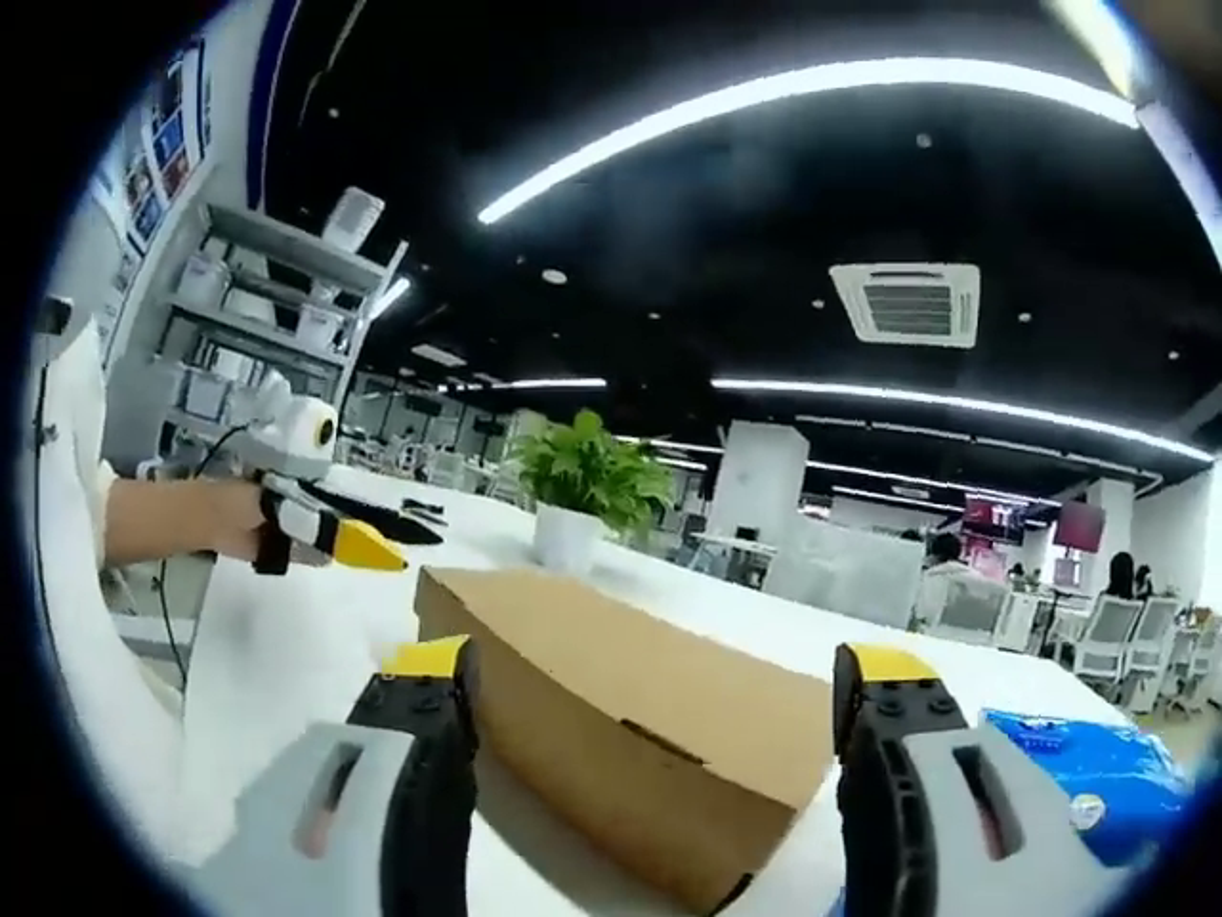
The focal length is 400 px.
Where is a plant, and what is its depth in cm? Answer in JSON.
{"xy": [579, 469], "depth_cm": 76.3}
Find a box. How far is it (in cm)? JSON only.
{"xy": [680, 749], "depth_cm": 12.8}
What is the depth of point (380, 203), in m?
1.62
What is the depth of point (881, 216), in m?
1.60
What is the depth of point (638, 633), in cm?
27.1
